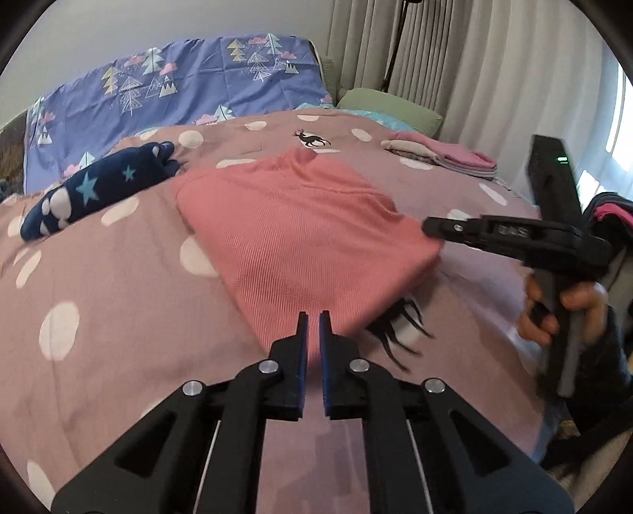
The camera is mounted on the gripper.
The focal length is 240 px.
Question: How far is point 365,68 from where the picture was taken?
Answer: 42.4 in

Question: If I drew a straight line from the pink garment seen at 301,233 to point 322,171, how long would it be?
Answer: 4.7 in

Question: If you measured from the camera, would the pink garment seen at 301,233 or point 322,171 be closer?
Answer: the pink garment seen at 301,233

